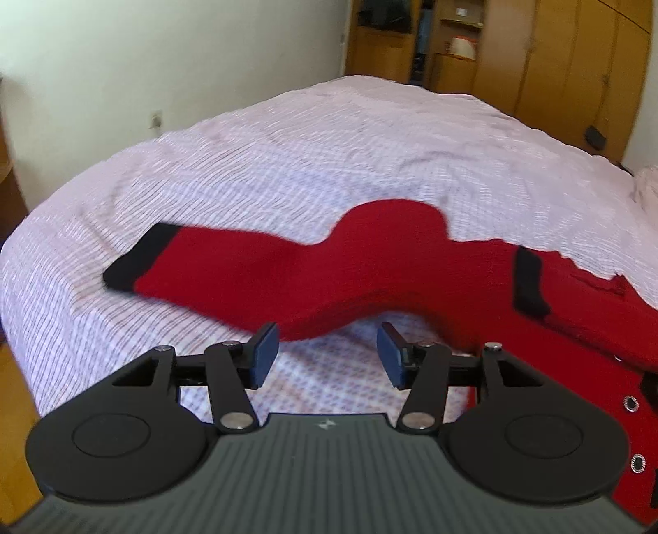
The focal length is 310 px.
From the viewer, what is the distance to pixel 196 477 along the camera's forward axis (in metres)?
0.041

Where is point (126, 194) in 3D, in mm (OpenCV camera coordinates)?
(-270, -88, 338)

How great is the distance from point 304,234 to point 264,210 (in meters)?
0.060

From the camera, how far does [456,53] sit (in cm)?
200.2

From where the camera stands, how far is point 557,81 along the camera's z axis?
1585mm

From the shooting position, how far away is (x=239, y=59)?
5.140 ft

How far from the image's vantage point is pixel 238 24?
1.405 m

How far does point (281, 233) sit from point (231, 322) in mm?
119

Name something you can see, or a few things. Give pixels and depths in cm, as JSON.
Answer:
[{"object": "pink checked bedspread", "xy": [288, 164], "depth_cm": 40.5}]

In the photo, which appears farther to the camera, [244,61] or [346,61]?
[346,61]

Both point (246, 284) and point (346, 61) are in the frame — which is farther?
point (346, 61)

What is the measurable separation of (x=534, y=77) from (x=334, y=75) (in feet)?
6.177

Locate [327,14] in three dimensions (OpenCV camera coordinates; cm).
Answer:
(-0.3, -219.6, 208.2)

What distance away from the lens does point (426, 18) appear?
2.063 m

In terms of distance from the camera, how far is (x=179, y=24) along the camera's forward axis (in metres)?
1.078

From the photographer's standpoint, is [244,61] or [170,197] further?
[244,61]

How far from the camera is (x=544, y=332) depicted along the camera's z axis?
0.240m

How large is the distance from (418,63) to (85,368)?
3036mm
